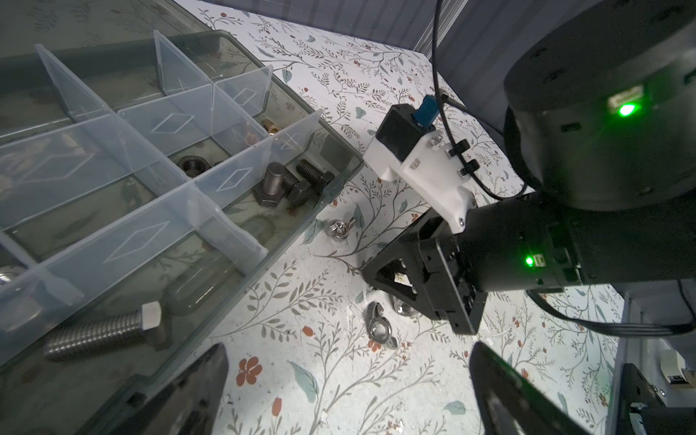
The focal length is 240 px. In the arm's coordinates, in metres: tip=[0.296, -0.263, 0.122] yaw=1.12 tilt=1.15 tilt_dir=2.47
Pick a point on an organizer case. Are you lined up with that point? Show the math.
Organizer case: at (339, 180)
Spot straight below the gripper: (283, 379)
Gap right in the image ≈ 0.017 m
Gap up in the image ≈ 0.143 m
Image right, in the arm's axes = (cos(yaw), sin(yaw)) = (cos(1.12), sin(1.12)) = (0.436, 0.900)
Image up, in the arm's axes = (-sin(yaw), cos(yaw)) = (-0.900, 0.436)
Move = gap right * image right + gap up * image up = 0.017 * (0.436, 0.900) + 0.143 * (-0.900, 0.436) = (-0.121, 0.078) m
New position = tip + move = (0.296, -0.263) + (-0.121, 0.078) = (0.175, -0.185) m
Distance to move = sqrt((-0.121)^2 + 0.078^2) = 0.144 m
Lined up (within 0.02 m)? 0.144 >= 0.02, so no
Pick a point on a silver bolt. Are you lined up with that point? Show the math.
Silver bolt: at (102, 330)
Spot straight below the gripper: (283, 379)
Gap right in the image ≈ -0.106 m
Gap up in the image ≈ 0.017 m
Image right, in the arm's axes = (cos(yaw), sin(yaw)) = (cos(1.12), sin(1.12)) = (0.436, 0.900)
Image up, in the arm's axes = (-sin(yaw), cos(yaw)) = (-0.900, 0.436)
Move = gap right * image right + gap up * image up = -0.106 * (0.436, 0.900) + 0.017 * (-0.900, 0.436) = (-0.062, -0.088) m
New position = tip + move = (0.296, -0.263) + (-0.062, -0.088) = (0.234, -0.351) m
Distance to move = sqrt((-0.062)^2 + (-0.088)^2) = 0.108 m
Lined up (within 0.02 m)? 0.108 >= 0.02, so no
